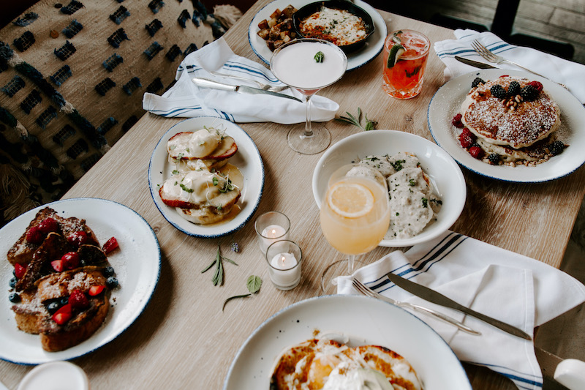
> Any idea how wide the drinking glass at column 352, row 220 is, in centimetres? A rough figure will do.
9 cm
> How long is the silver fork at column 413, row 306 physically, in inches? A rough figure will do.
7 in
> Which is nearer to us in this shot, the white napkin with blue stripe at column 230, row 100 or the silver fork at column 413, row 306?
the silver fork
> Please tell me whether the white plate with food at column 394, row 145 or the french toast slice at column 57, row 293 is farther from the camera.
the white plate with food
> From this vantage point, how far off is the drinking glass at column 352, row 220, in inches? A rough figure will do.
26 in
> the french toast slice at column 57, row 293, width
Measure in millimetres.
100 mm
